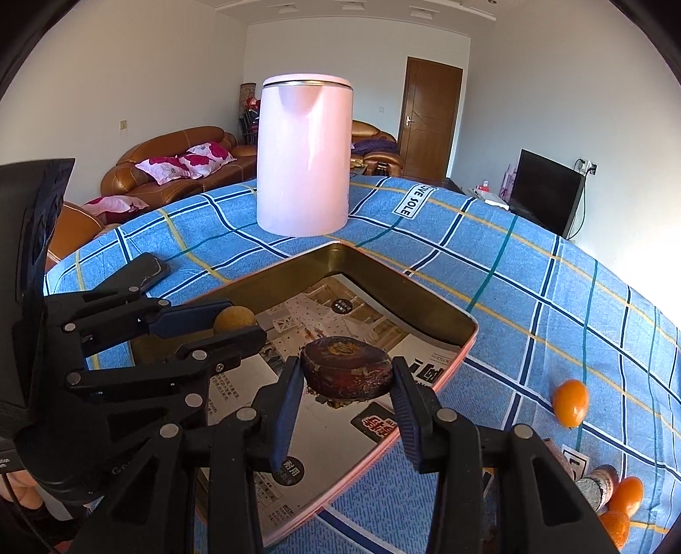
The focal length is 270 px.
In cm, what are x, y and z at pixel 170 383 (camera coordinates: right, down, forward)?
(-6.9, 4.2, 8.5)

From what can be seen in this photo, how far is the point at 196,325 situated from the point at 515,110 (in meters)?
2.941

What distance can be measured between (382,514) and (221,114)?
4.358 metres

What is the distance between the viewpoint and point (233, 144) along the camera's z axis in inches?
121.38

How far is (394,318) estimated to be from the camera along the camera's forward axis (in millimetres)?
227

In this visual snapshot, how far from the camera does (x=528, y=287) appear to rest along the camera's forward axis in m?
0.278

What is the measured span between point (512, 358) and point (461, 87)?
461.5 cm

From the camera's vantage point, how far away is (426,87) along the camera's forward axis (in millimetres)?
3218

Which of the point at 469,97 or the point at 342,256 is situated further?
the point at 469,97

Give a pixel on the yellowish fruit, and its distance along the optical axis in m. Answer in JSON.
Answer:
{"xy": [234, 319], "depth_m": 0.144}

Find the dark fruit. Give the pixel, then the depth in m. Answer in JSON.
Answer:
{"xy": [346, 374], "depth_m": 0.096}

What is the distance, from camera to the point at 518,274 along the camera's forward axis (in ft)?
0.958

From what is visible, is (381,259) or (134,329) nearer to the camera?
(134,329)

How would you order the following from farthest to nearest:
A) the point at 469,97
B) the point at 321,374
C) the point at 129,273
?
the point at 469,97 > the point at 129,273 > the point at 321,374

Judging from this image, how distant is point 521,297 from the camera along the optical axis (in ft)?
0.884

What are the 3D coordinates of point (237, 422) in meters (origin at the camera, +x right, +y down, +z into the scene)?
(-0.032, 0.044, 0.069)

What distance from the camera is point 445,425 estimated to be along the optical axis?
67 mm

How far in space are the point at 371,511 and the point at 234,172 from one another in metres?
2.697

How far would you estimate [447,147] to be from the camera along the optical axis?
374.4 centimetres
